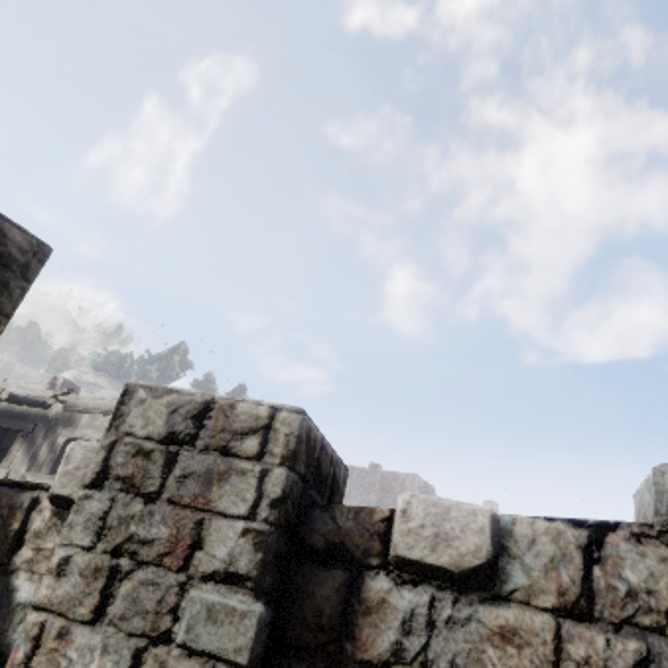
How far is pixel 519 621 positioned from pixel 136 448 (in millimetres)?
2435

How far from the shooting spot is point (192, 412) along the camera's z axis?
4.13 metres

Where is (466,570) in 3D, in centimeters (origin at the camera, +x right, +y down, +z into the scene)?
(76, 130, 362)

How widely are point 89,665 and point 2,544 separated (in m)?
1.32

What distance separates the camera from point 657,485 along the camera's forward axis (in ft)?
11.7

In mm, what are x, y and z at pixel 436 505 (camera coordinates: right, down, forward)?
(624, 989, 3802)

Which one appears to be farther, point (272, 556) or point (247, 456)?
point (247, 456)

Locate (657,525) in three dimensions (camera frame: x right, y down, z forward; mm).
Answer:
(1812, 1051, 3492)

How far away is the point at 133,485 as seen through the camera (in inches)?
158

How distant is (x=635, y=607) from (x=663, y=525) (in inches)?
18.0

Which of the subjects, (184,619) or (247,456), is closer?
(184,619)

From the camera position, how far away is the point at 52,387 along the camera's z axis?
115ft

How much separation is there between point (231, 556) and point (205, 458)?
1.96 ft

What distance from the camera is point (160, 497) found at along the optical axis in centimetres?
393

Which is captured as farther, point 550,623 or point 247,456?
point 247,456

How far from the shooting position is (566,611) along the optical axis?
3.46 metres

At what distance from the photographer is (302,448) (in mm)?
3944

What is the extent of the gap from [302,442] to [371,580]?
87 centimetres

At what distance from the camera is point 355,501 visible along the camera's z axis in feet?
225

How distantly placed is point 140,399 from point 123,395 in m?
0.14

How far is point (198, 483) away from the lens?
3.90 m
